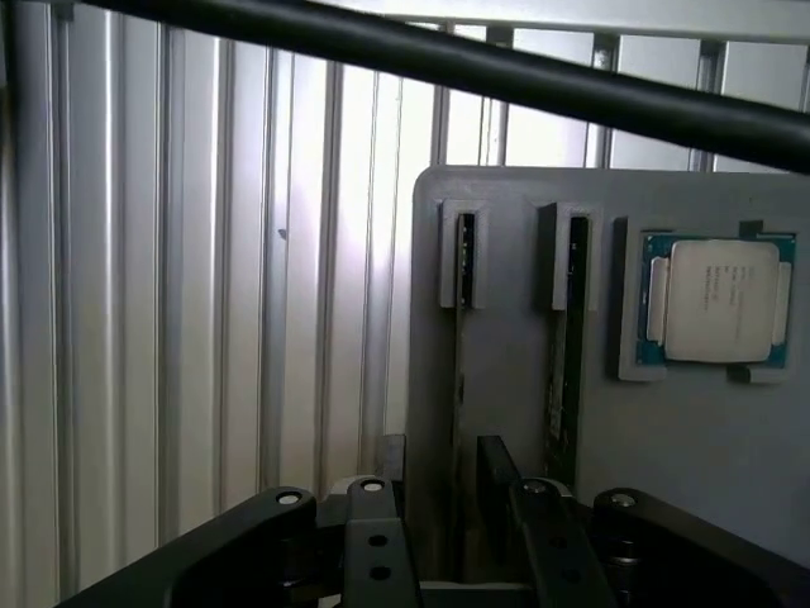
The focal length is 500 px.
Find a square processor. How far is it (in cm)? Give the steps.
Position in the image: (715, 294)
Opposite edges: (640, 298), (788, 300)
Size in pixels = sqrt((788 - 640)**2 + (300 - 298)**2) = 148 px
Real size ~ 5.2 cm
Depth = focal length * real size / size in pixels = 500 * 5.2 / 148 = 17.6 cm
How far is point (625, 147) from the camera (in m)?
0.18
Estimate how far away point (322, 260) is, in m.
0.19
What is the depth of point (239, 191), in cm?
18.8
